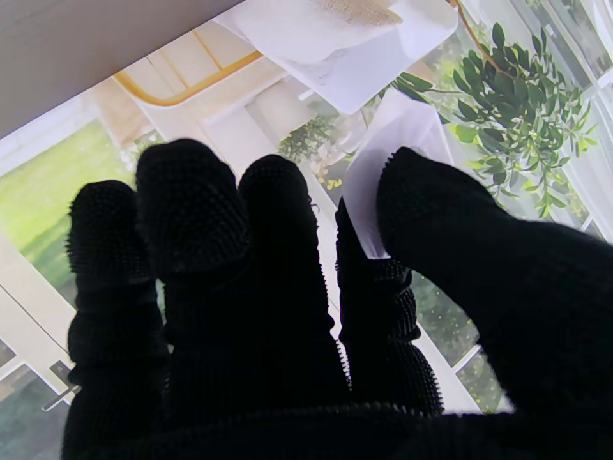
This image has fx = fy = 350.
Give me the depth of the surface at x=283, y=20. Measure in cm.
It's 48 centimeters away.
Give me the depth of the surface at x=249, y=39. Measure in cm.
It's 46 centimeters away.
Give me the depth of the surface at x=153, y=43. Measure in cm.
It's 40 centimeters away.
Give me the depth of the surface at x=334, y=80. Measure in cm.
It's 49 centimeters away.
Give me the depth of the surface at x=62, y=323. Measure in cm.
It's 41 centimeters away.
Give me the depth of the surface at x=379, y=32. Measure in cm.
It's 52 centimeters away.
